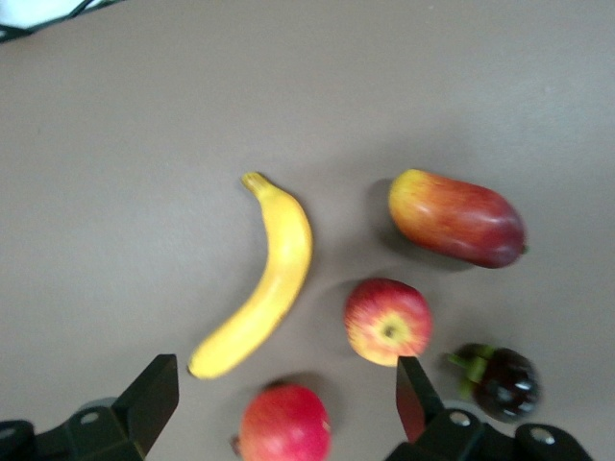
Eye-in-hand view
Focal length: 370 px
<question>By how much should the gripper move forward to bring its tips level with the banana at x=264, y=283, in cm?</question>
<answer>15.6 cm.</answer>
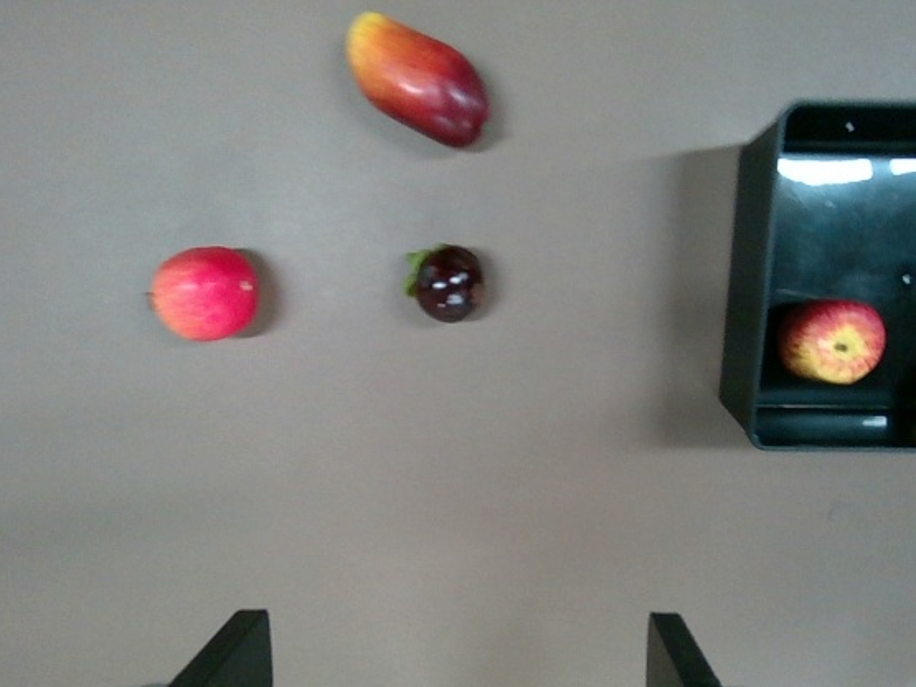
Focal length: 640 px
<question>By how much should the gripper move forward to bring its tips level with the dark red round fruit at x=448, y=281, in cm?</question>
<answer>34.8 cm.</answer>
